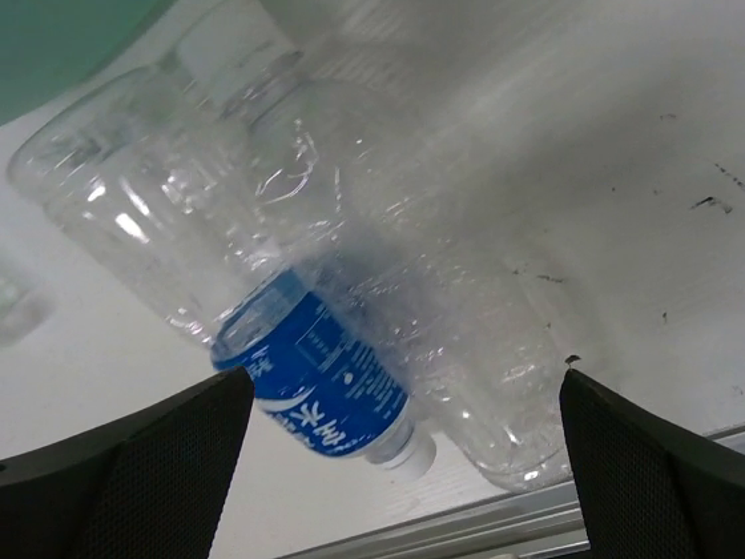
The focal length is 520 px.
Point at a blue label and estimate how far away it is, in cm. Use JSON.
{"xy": [323, 385], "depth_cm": 20.8}
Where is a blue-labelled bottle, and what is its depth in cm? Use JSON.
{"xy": [128, 172], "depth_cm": 22.5}
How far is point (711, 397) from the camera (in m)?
0.26
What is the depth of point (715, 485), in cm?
7.3
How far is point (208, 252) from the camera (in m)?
0.25
